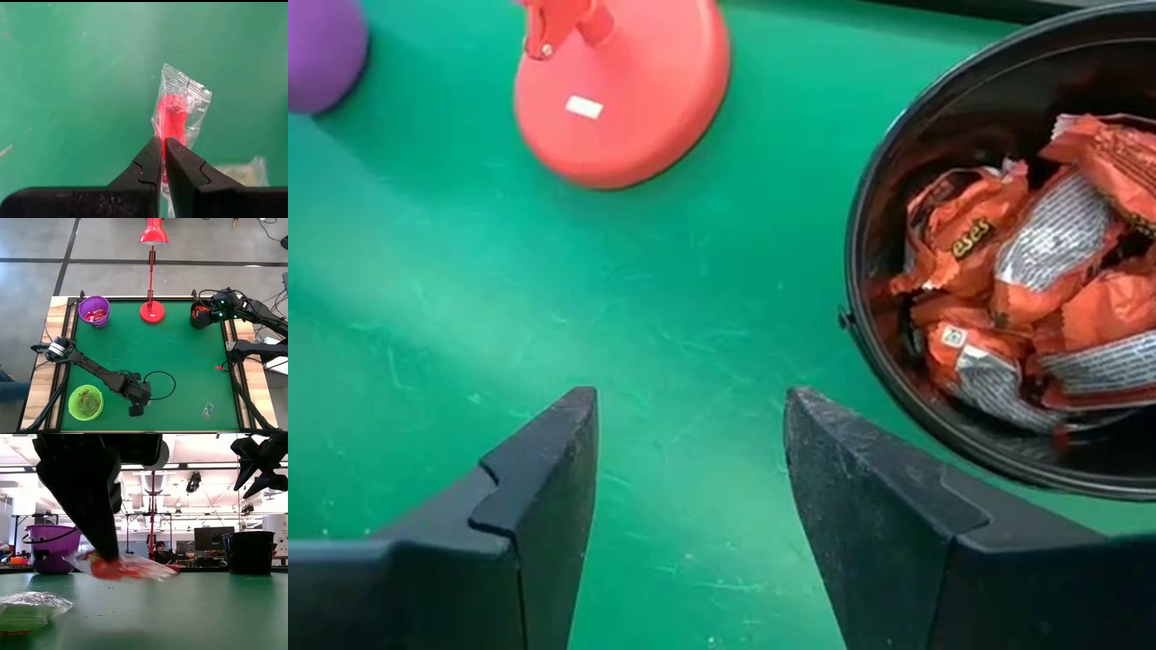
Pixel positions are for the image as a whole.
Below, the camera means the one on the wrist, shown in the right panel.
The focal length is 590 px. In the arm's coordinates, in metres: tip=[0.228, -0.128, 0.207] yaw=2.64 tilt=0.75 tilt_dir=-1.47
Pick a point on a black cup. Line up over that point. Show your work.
Black cup: at (1053, 271)
Where the gripper would land: (868, 449)
Gap right in the picture ≈ 0.081 m
Gap up in the picture ≈ 0.067 m
Picture right, in the arm's axes = (cos(yaw), sin(yaw)) = (cos(2.64), sin(2.64)) = (-0.877, 0.481)
Picture up, in the arm's axes = (-sin(yaw), cos(yaw)) = (-0.481, -0.877)
Move = gap right · picture right + gap up · picture up = 0.081 · (-0.877, 0.481) + 0.067 · (-0.481, -0.877) = (-0.103, -0.020) m
Target = tip + move = (0.228, -0.128) + (-0.103, -0.020) = (0.125, -0.148) m
Length of the move = √((-0.103)² + (-0.020)²) = 0.105 m
Lined up before the move (within 0.02 m)? 0.105 ≥ 0.02, so no
